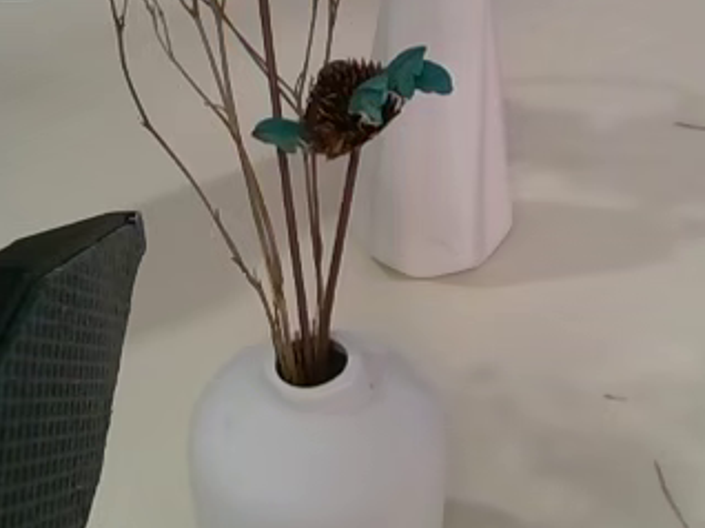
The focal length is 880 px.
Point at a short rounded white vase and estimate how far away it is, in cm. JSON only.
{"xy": [315, 482], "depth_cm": 21.4}
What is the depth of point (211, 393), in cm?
23.7
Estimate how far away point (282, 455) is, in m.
0.216
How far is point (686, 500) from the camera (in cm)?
31.6
